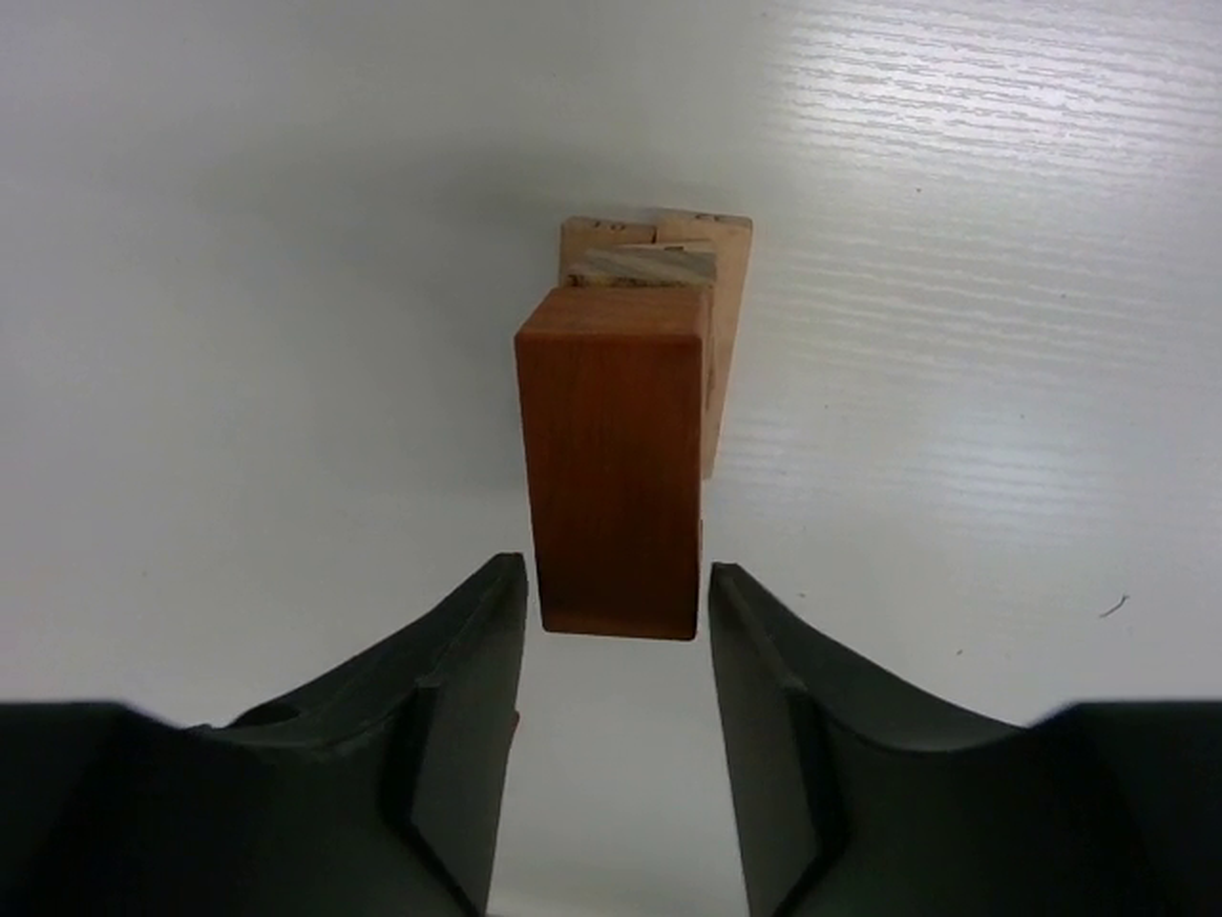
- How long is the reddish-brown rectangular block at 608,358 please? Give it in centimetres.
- 6 cm
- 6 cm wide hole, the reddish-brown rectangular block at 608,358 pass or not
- Yes
